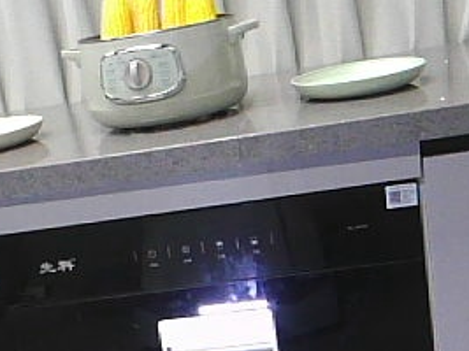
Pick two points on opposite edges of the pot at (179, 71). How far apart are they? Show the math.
Real span ≈ 23.4 cm
Edges: (84, 88), (243, 61)
Span in pixels = sqrt((243 - 84)^2 + (88 - 61)^2) = 161 px
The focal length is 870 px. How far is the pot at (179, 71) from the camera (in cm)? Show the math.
Depth = focal length * real span / span in pixels = 870 * 23.4 / 161 = 126.4 cm
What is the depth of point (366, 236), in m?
1.15
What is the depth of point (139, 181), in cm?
113.5
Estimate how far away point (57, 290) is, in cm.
121.0
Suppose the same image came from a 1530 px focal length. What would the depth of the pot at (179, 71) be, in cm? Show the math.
Depth = focal length * real span / span in pixels = 1530 * 23.4 / 161 = 222.4 cm
